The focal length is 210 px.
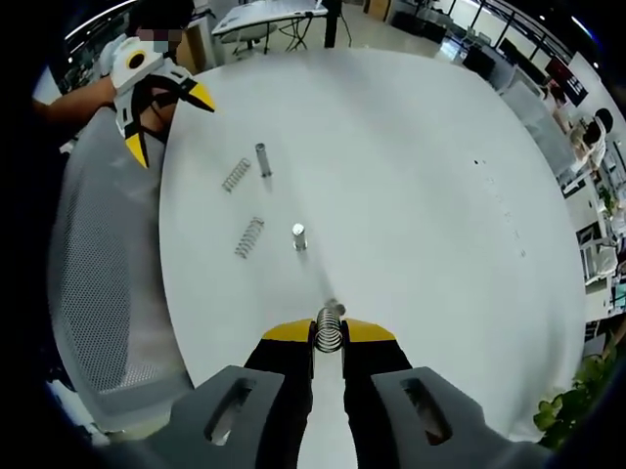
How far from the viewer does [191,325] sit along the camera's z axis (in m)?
0.20

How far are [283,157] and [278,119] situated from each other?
90mm

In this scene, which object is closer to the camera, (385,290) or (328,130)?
(385,290)

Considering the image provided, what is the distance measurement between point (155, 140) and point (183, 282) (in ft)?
0.93

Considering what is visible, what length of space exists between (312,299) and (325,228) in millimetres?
88

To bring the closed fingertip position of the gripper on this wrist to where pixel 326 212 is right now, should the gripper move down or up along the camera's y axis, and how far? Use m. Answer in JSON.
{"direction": "up", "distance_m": 0.085}

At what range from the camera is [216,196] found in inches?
10.29

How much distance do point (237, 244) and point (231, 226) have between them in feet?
0.09

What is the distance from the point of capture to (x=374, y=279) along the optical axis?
0.782 feet

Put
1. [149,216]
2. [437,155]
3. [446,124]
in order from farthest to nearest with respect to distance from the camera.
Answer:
1. [446,124]
2. [437,155]
3. [149,216]

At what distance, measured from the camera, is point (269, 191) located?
26.8 cm

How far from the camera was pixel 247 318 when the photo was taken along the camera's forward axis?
21.4 centimetres

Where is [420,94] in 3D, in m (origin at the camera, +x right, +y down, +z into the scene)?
(0.243, -0.336, 0.383)

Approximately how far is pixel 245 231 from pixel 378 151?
230 mm

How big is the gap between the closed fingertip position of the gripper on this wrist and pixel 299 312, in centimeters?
10.4

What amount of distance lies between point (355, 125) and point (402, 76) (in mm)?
293

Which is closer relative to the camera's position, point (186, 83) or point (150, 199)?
point (186, 83)

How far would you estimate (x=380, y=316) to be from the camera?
224mm

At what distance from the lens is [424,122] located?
0.34 metres

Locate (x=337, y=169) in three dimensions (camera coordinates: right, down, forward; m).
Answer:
(0.024, -0.088, 0.286)

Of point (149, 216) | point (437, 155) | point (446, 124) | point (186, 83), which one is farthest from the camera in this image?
point (446, 124)

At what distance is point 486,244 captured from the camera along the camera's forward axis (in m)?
0.27

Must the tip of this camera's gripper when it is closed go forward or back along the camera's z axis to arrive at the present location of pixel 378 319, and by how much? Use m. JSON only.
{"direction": "forward", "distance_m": 0.098}

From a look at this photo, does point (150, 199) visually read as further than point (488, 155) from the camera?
No

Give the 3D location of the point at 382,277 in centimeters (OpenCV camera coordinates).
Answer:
(7.6, 5.7, 24.0)

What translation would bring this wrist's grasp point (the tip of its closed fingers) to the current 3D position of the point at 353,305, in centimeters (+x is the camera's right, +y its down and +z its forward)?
(3.4, 2.4, 10.2)

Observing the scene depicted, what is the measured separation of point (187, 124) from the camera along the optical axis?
309mm
